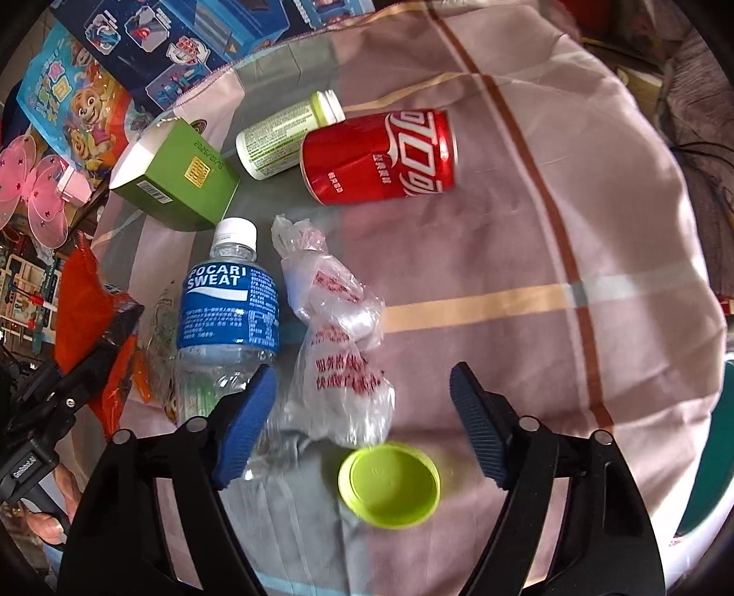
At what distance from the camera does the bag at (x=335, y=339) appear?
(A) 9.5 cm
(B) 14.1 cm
(B)
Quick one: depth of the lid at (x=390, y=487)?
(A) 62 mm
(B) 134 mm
(B)
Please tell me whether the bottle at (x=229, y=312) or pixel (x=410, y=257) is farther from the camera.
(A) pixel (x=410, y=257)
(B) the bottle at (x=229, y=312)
(A)
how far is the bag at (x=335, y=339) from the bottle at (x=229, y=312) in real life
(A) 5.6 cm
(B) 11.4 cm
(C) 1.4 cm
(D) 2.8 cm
(A)
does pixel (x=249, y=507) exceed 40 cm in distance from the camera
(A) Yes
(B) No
(B)
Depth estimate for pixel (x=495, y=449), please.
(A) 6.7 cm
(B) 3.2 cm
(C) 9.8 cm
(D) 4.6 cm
(A)
